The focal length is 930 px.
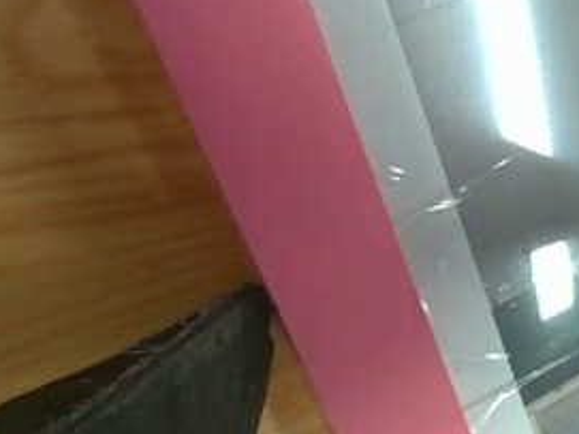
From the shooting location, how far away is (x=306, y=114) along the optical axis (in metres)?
0.137

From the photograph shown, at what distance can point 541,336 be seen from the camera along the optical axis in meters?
0.162

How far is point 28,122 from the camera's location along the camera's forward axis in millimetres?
142

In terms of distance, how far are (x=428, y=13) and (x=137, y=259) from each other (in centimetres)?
5.8

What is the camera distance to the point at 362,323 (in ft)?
0.492

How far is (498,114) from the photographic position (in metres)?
0.148

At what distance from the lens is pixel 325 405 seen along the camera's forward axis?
0.153m

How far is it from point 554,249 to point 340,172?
44 millimetres

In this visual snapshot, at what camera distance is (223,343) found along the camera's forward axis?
136 mm

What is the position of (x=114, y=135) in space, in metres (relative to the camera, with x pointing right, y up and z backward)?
(-0.024, 0.012, -0.146)

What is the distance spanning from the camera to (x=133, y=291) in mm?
153

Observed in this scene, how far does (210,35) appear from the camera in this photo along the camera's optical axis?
0.132 metres

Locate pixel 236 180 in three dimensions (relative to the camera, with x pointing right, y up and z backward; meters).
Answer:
(-0.007, 0.005, -0.140)

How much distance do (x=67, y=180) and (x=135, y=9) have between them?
27 mm

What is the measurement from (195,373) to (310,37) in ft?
0.158

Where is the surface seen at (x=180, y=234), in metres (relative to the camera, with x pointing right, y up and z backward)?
(-0.016, -0.003, -0.153)

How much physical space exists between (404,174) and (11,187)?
5.6 centimetres
